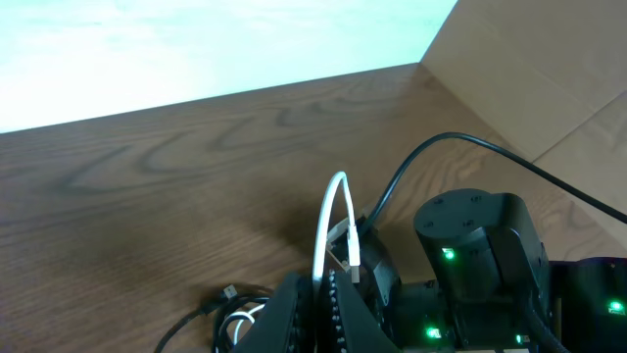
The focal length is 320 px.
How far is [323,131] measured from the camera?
1.964 feet

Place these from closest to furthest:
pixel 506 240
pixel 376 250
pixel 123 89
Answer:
pixel 506 240
pixel 376 250
pixel 123 89

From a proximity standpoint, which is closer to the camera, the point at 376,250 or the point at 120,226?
the point at 376,250

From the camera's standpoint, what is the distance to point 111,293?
0.328 m

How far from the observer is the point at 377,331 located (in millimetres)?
62

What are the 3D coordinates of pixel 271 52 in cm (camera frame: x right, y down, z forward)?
(-7.8, -21.8, 55.8)

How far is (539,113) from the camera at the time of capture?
2.443 feet

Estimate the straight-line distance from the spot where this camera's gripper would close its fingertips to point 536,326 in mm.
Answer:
186

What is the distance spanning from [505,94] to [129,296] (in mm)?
874

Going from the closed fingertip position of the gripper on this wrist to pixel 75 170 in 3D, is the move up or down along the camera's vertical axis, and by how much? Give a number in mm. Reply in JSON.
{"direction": "up", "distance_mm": 42}

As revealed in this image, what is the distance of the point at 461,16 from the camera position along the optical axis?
0.809 meters

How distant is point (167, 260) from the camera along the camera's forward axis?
0.367 m

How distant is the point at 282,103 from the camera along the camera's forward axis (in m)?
0.609

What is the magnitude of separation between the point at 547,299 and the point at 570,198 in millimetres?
711

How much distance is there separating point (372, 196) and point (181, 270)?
31.3cm

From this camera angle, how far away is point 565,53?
675mm

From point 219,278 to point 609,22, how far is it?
2.740ft

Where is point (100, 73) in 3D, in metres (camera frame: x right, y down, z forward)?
(-0.278, -0.134, 0.407)

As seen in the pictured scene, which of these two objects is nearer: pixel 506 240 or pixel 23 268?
pixel 506 240

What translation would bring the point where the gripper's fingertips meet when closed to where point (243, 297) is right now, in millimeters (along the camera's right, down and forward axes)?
(-82, 104, 268)

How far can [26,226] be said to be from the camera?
33.8 centimetres

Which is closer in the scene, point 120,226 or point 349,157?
point 120,226

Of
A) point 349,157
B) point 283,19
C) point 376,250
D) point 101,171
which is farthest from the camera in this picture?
point 349,157

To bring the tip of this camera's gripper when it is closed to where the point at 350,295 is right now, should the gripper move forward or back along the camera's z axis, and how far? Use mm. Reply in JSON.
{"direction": "back", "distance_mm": 18}

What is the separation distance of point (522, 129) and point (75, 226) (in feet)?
2.978

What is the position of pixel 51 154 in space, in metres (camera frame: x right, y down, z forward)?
(-0.332, -0.028, 0.395)

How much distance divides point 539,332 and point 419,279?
0.895 ft
